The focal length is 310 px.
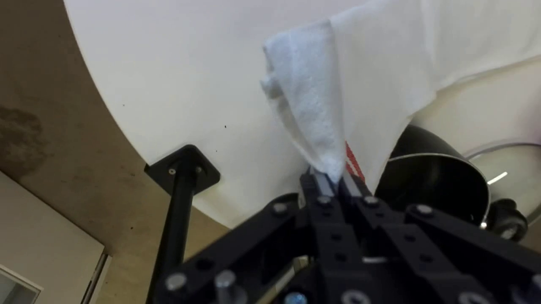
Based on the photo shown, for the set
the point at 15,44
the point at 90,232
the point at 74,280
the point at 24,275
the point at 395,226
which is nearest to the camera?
the point at 395,226

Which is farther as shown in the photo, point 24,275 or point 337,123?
point 24,275

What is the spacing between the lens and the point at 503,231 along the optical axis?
514 mm

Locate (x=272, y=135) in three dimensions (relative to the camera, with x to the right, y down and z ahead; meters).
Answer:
(0.001, -0.024, 0.443)

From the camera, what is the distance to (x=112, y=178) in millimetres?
1395

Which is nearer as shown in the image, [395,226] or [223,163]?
[395,226]

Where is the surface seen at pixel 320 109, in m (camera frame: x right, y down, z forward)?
(0.025, -0.022, 0.161)

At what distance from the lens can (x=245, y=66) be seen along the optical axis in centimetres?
38.4

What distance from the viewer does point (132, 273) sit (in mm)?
1766

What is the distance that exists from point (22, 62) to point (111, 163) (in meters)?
0.48

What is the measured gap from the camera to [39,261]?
1295 mm

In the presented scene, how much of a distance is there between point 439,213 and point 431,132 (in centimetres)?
38.8

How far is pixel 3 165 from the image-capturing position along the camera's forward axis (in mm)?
1309

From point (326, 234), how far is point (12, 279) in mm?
1566

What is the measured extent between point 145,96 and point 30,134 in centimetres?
117.2

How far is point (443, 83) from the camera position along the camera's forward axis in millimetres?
414

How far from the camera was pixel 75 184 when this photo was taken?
54.93 inches

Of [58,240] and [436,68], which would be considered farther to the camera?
[58,240]

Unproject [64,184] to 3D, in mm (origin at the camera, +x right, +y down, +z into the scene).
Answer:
(-929, 145, 1389)

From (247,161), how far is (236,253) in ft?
1.21

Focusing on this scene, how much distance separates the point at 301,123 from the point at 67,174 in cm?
150.8

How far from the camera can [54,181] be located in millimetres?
1375

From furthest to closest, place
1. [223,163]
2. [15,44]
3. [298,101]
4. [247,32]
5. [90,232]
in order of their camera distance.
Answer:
[90,232], [15,44], [223,163], [247,32], [298,101]
